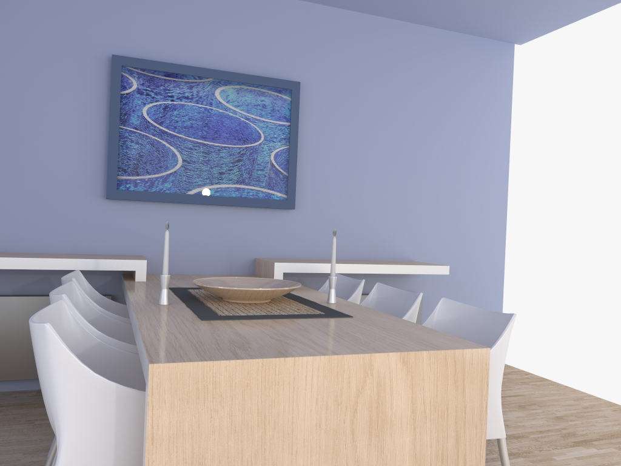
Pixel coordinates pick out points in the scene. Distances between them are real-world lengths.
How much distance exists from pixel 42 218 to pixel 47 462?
1.56 metres

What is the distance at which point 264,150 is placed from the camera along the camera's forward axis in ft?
12.2

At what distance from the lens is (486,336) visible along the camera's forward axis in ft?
6.79

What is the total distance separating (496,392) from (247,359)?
96 centimetres

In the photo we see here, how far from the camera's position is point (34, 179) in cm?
328

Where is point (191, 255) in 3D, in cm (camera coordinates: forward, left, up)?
(363, 80, -15)

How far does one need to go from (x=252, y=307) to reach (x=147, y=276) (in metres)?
1.38

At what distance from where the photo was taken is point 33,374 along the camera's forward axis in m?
3.23

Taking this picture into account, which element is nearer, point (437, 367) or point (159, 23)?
point (437, 367)

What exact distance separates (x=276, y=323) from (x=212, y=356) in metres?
0.53

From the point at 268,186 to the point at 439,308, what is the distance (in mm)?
1803

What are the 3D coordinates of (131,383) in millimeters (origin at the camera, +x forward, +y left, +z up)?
(1847, 613, -518)

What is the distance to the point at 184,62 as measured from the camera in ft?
11.8

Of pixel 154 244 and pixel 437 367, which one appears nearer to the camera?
pixel 437 367

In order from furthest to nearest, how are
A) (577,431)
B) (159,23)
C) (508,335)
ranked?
(159,23), (577,431), (508,335)

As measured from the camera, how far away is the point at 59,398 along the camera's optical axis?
1.38 meters

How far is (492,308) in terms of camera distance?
14.9ft

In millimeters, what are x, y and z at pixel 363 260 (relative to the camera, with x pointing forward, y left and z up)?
(4088, -403, -205)

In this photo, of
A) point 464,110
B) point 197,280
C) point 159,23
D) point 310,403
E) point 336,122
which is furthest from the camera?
point 464,110

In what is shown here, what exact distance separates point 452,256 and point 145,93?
264 centimetres

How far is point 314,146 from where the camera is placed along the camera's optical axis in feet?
12.9

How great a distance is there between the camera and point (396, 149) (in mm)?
4170

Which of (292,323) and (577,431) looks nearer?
(292,323)
